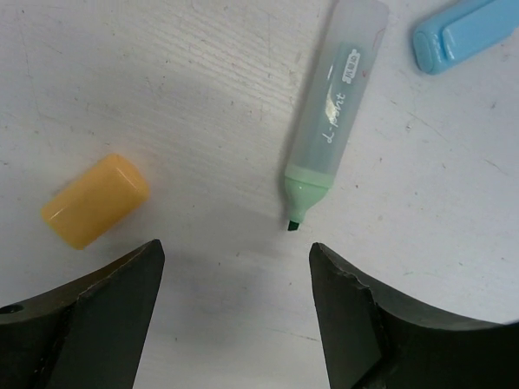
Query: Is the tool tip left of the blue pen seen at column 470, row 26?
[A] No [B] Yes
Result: B
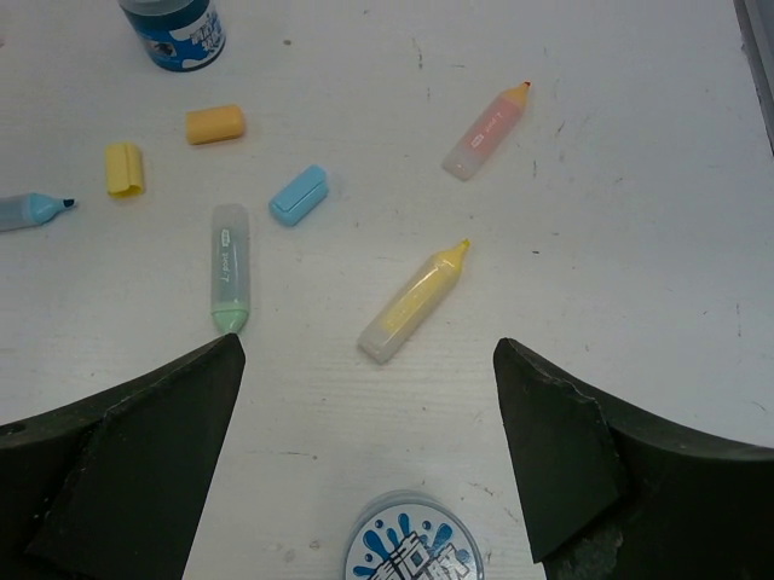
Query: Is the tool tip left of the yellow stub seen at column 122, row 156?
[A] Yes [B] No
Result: B
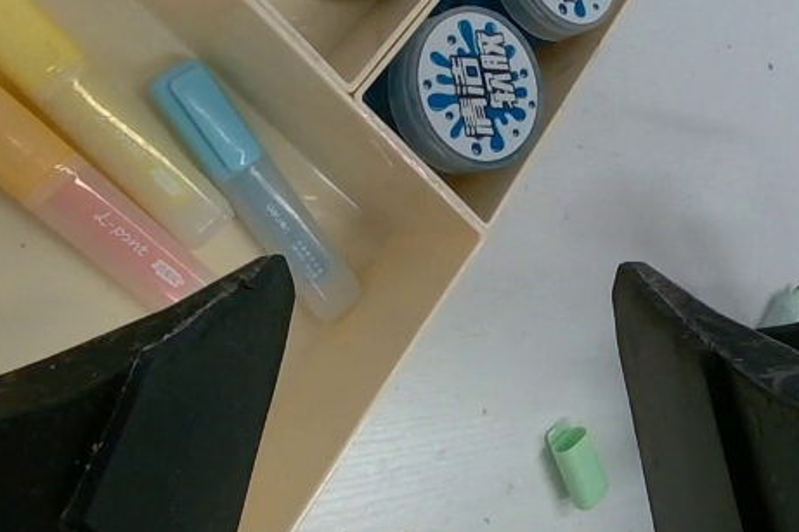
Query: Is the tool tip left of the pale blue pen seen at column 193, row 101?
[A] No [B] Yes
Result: A
